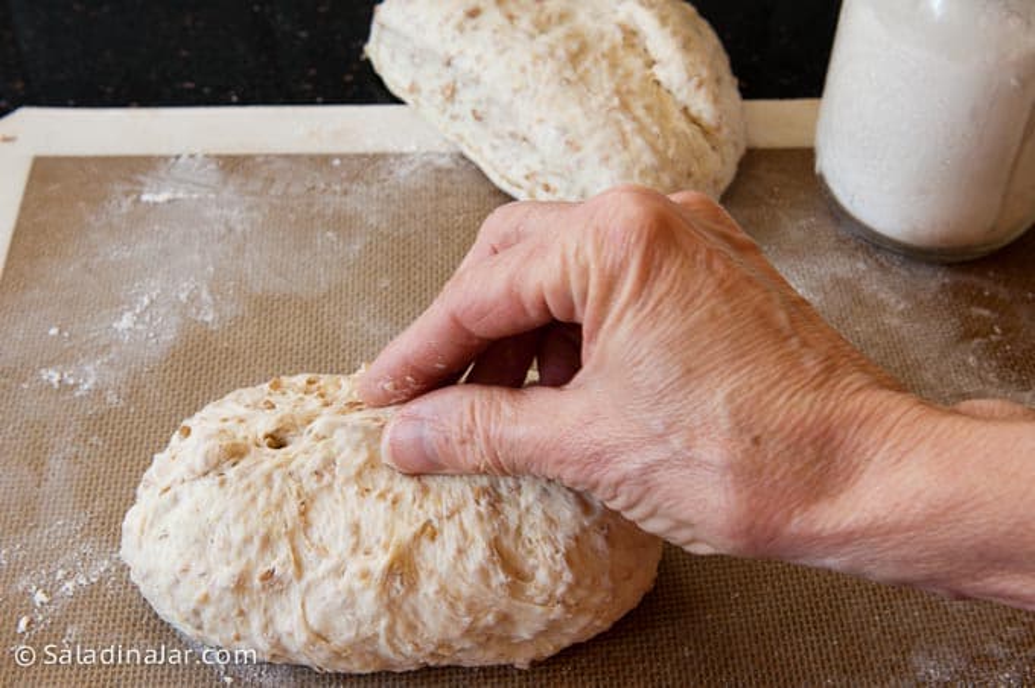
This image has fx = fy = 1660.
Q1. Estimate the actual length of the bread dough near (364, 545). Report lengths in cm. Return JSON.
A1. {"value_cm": 16.0}

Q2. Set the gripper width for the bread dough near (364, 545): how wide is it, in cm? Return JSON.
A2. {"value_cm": 8.1}

